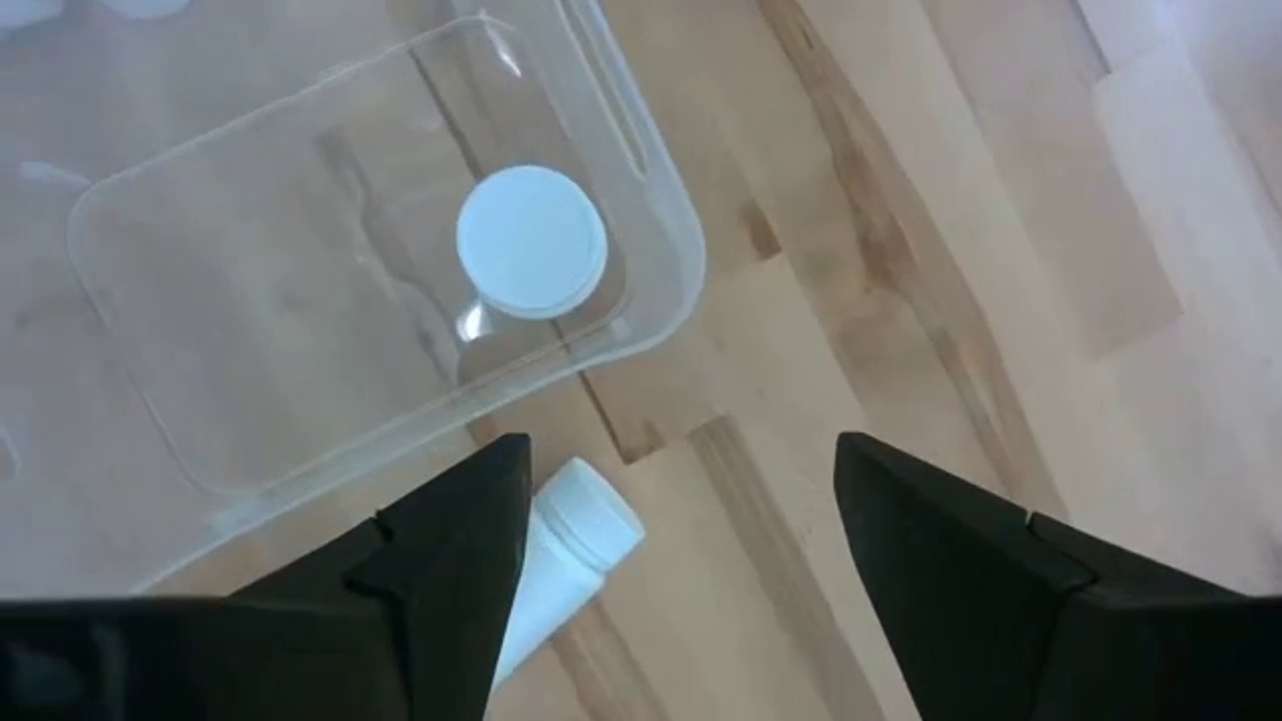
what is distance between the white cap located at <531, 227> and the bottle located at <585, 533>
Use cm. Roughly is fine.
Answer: 10 cm
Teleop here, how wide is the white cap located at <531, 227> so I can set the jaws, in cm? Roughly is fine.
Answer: 3 cm
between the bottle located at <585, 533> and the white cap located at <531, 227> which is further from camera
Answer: the bottle
